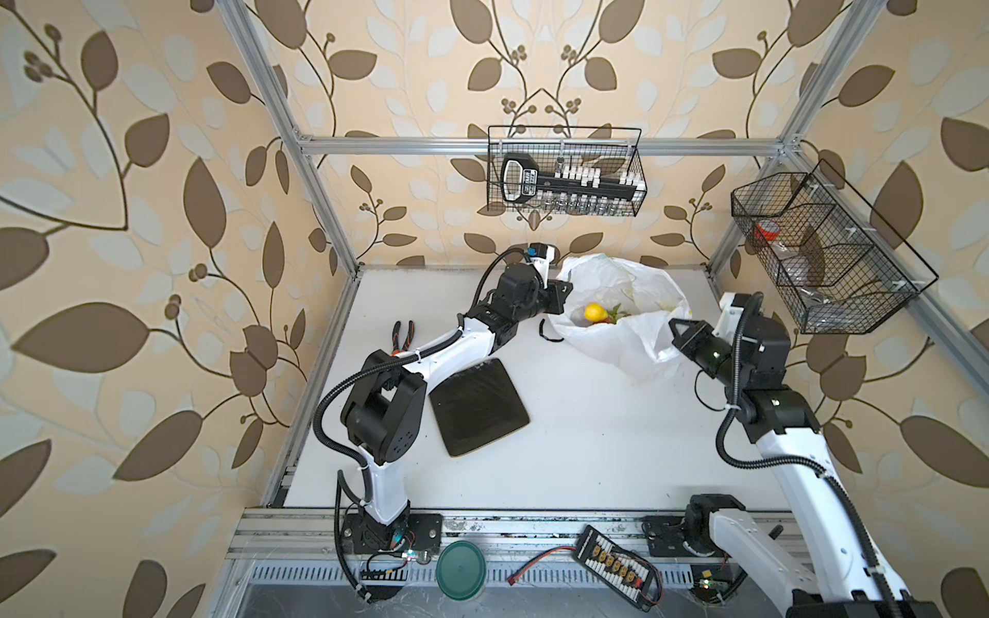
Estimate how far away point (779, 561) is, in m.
0.51
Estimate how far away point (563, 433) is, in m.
0.89
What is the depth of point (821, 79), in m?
0.81
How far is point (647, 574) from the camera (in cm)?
69.9
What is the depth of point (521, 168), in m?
0.84
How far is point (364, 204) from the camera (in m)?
1.09
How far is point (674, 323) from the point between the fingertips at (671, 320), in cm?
1.7
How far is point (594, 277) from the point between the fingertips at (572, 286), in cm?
8.9
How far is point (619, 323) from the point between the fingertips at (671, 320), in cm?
12.4
